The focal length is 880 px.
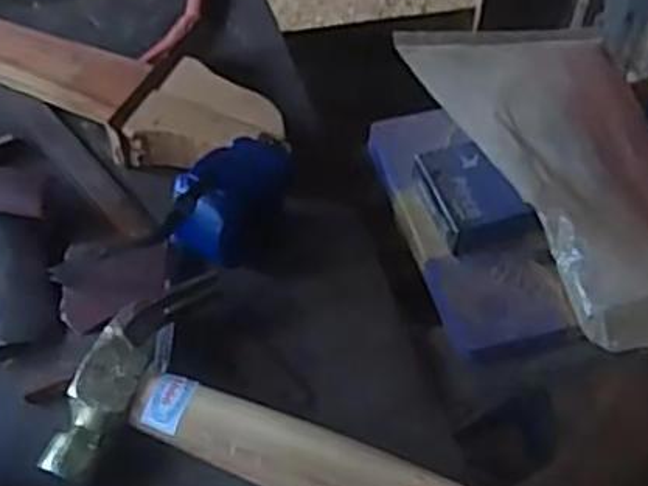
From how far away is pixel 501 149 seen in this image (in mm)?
464

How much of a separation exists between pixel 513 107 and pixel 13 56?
0.31 m

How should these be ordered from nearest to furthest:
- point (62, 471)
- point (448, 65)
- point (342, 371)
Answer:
point (62, 471), point (342, 371), point (448, 65)

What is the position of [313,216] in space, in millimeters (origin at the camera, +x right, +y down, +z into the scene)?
(-6, -15, 508)

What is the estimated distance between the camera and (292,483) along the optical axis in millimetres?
405

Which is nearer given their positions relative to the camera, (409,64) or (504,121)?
(504,121)

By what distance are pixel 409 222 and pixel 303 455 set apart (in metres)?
0.17

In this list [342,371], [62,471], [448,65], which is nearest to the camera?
[62,471]

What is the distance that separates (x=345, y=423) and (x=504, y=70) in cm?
22.8

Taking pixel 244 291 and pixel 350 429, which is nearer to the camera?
pixel 350 429

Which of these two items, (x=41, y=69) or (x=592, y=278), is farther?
(x=41, y=69)

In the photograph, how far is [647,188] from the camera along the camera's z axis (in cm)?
49.8

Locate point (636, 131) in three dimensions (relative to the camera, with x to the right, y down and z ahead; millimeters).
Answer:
(186, -66, 535)

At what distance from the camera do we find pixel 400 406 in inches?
17.54

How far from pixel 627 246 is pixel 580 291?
1.65 inches

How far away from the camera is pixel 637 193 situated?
1.614 feet

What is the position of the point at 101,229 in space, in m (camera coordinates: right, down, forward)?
(-0.127, -0.008, 0.500)

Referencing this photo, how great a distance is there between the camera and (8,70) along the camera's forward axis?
562 millimetres

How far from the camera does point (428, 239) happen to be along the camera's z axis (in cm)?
50.7

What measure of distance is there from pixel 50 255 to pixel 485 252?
0.24m

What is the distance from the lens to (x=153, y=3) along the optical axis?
2.104 feet

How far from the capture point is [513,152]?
461 mm

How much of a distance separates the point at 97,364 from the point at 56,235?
98 millimetres
